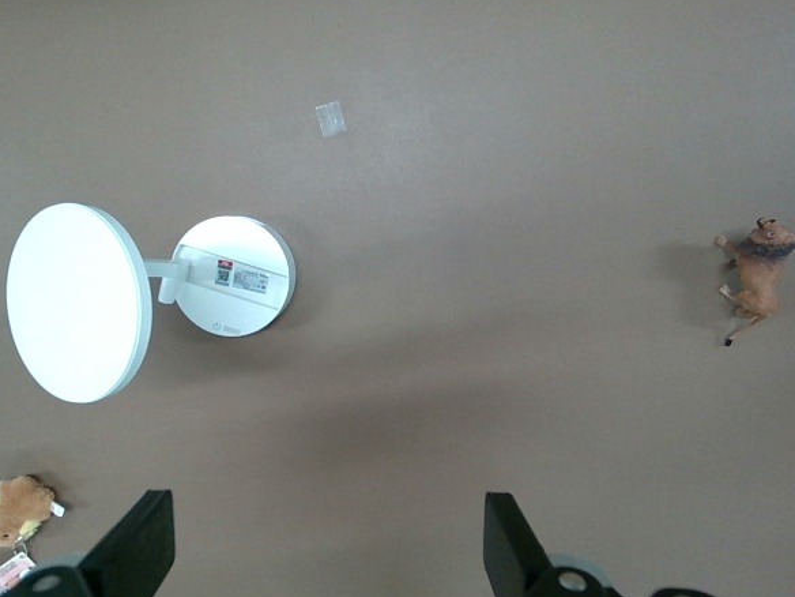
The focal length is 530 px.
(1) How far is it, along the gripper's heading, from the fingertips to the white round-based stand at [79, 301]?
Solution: 14.4 cm
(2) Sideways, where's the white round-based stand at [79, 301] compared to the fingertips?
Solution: 15.4 cm to the left
